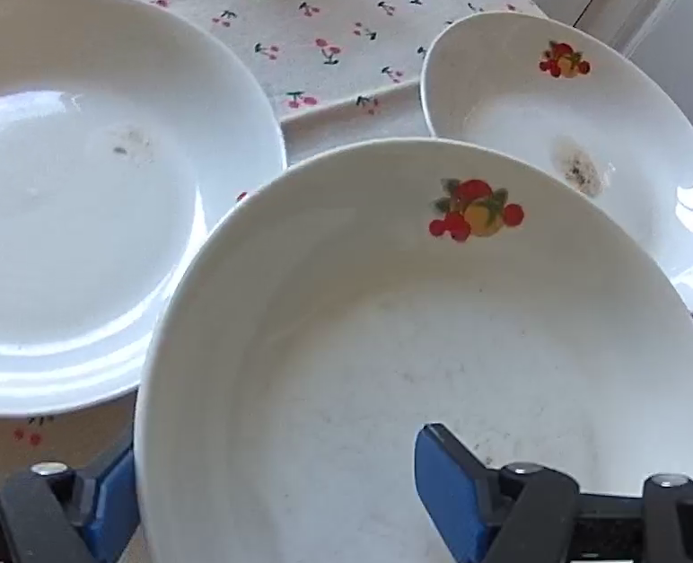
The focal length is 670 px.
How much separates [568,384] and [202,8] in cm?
24.6

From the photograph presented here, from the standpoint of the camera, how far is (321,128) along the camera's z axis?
0.293 metres

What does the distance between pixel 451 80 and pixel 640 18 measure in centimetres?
67.3

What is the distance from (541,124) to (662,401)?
19.2 centimetres

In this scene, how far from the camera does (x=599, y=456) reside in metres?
0.192

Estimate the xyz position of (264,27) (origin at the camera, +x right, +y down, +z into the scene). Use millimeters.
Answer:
(-40, -127, 317)

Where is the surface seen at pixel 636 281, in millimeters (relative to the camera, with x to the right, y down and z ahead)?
(92, 0, 198)

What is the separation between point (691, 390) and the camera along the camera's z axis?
18.9 cm

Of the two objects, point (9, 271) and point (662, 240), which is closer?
point (9, 271)

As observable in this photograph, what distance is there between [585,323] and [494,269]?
0.036 metres

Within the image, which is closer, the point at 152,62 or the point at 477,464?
the point at 477,464

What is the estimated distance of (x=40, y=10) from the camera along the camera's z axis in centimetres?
24.4

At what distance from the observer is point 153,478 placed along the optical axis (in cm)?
12.5

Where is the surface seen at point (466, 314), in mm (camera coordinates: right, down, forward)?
(35, 10, 195)

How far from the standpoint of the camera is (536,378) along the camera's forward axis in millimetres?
195

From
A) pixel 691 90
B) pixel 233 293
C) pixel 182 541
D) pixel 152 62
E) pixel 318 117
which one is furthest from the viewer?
pixel 691 90

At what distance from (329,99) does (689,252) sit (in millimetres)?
195

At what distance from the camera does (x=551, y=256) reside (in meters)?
0.200

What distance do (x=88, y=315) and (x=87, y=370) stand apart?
31mm

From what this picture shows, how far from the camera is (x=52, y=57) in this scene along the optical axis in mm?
252

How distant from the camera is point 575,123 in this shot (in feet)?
1.150

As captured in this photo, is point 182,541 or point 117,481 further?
point 182,541

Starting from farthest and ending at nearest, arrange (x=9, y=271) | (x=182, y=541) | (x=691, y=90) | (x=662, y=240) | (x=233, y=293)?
1. (x=691, y=90)
2. (x=662, y=240)
3. (x=9, y=271)
4. (x=233, y=293)
5. (x=182, y=541)
